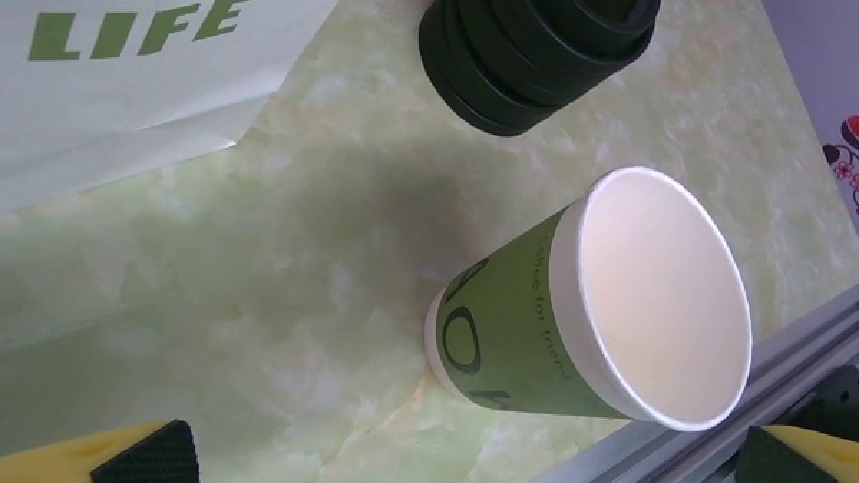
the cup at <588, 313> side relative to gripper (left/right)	Right.
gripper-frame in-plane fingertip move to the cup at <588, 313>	3.4 cm to the right, 2.2 cm down.
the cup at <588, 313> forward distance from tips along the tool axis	6.0 cm.
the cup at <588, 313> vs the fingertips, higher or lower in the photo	Higher.
